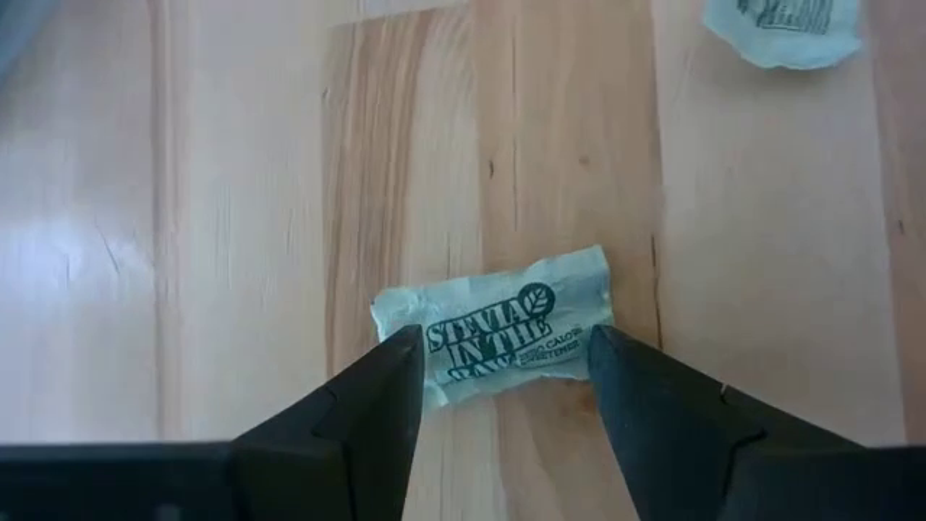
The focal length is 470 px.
What distance is the green-white packet located at [507, 323] from the camera at? A rough figure will do. Don't use digits.
Four inches

